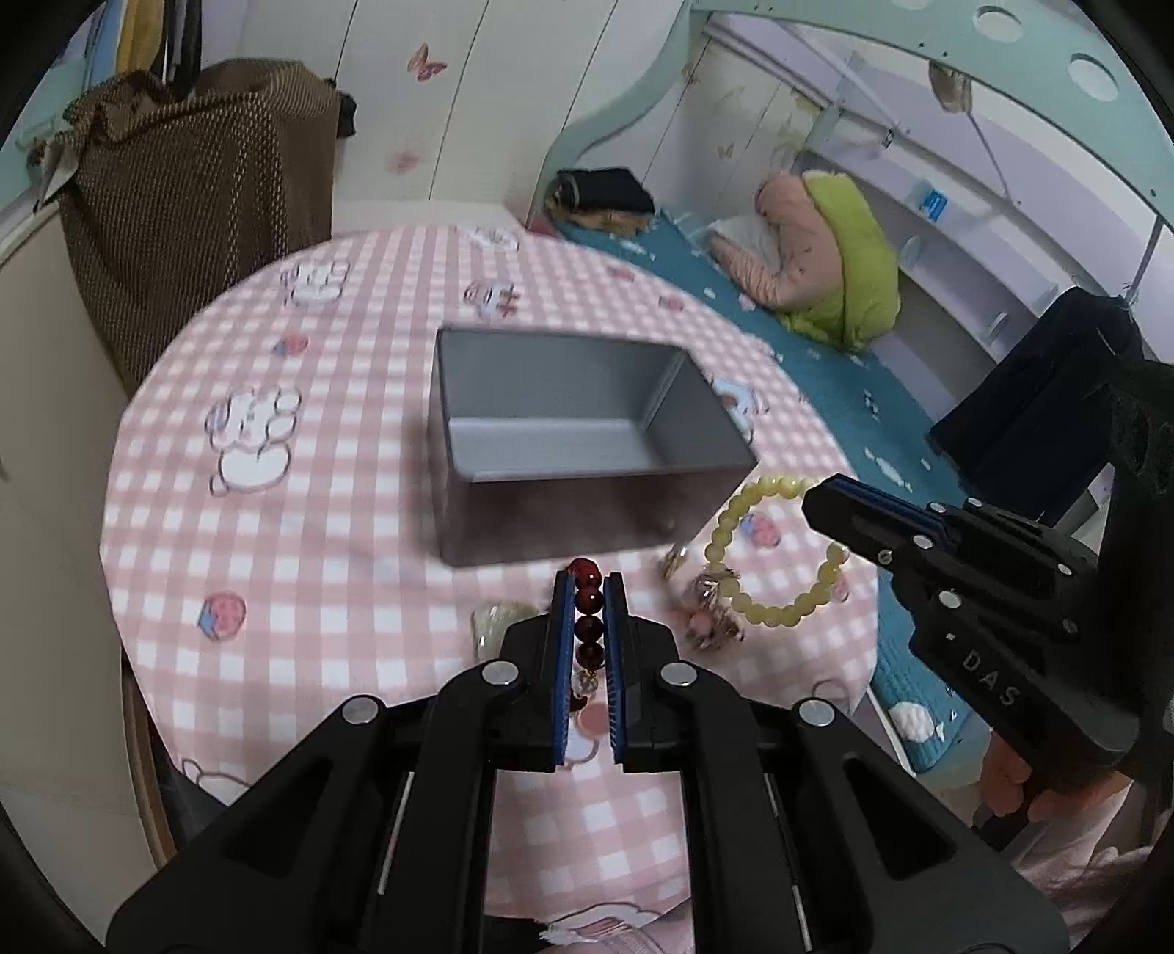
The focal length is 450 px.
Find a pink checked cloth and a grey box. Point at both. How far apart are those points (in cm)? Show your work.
Pink checked cloth: at (279, 577), depth ≈ 16.2 cm
Grey box: at (564, 445), depth ≈ 26.5 cm
Offset across the image ≈ 13.8 cm
Depth offset = 26.5 - 16.2 = 10.3 cm
Straight-line distance = sqrt(offset across the image^2 + depth offset^2) = sqrt(13.8^2 + 10.3^2) = 17.2 cm
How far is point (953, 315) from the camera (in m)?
1.122
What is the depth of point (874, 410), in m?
1.172
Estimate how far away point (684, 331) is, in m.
0.419
